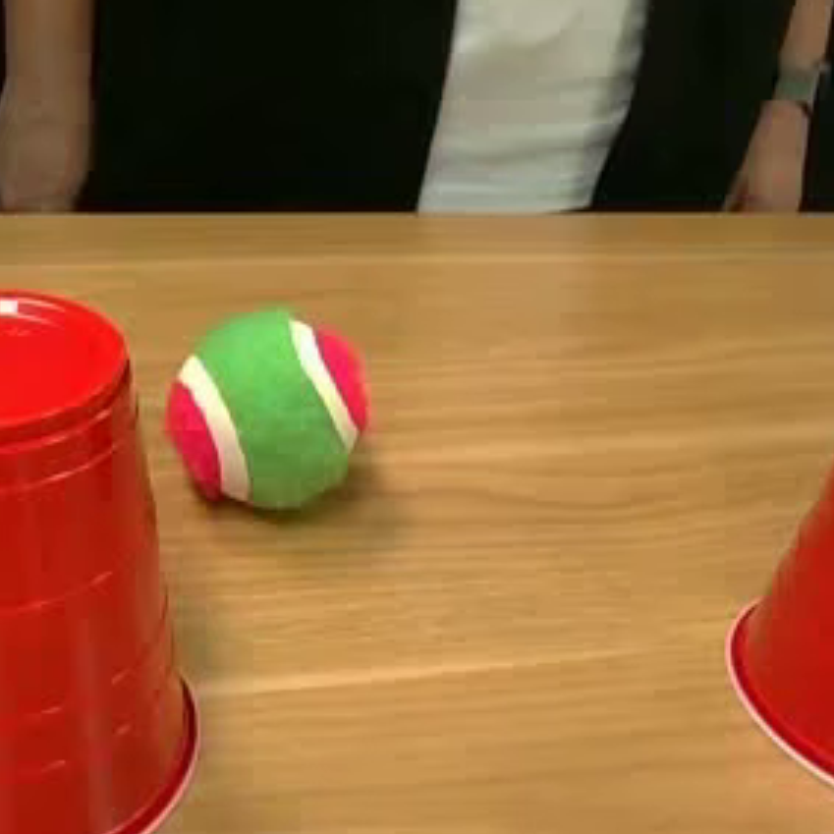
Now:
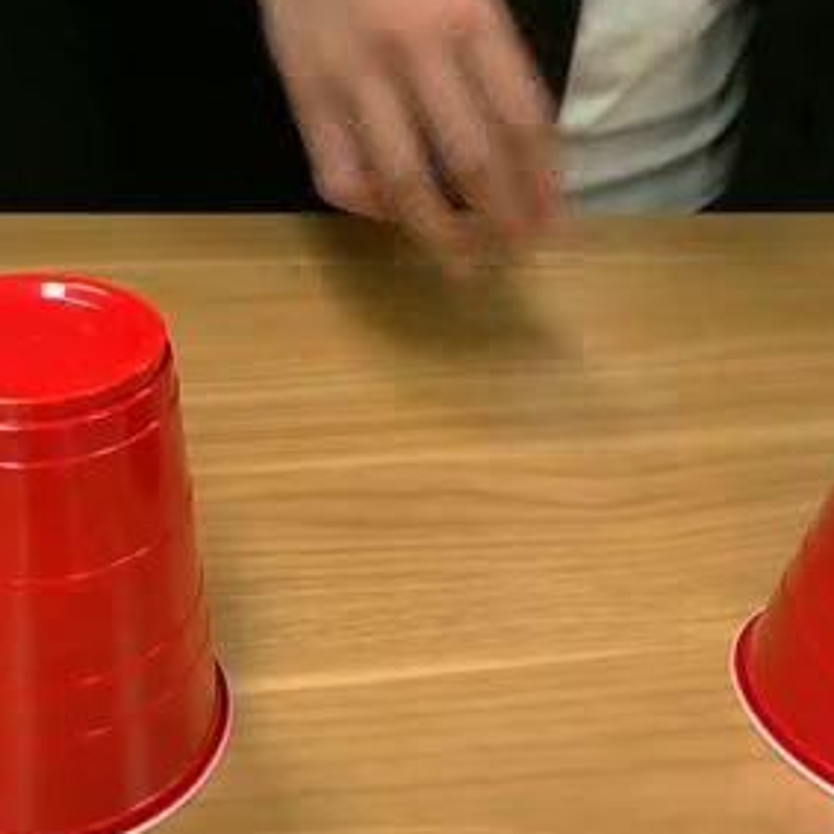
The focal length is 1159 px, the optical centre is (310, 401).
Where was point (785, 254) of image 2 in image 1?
[779, 254]
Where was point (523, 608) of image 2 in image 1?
[520, 607]
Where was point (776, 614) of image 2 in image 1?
[772, 607]
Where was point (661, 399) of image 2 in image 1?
[657, 398]
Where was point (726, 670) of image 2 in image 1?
[724, 667]
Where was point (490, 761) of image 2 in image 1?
[488, 760]
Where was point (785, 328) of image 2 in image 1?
[779, 327]
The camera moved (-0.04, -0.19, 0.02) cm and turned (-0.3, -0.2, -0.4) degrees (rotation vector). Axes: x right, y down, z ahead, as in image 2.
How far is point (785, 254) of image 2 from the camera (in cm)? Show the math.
In image 1: (779, 254)
Lens distortion: small
With the camera's turn undone = (779, 254) rotated by (0.3, 0.2, 0.4) degrees = (785, 251)
Disparity in y = 251 - 254 = -3 px, too small to triangulate
Depth by eye ~ 63.1 cm
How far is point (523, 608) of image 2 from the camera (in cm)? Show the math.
In image 1: (520, 607)
Lens distortion: small
With the camera's turn undone = (520, 607) rotated by (0.3, 0.2, 0.4) degrees = (523, 602)
Disparity in y = 602 - 608 = -6 px, too small to triangulate
Depth by eye ~ 35.7 cm
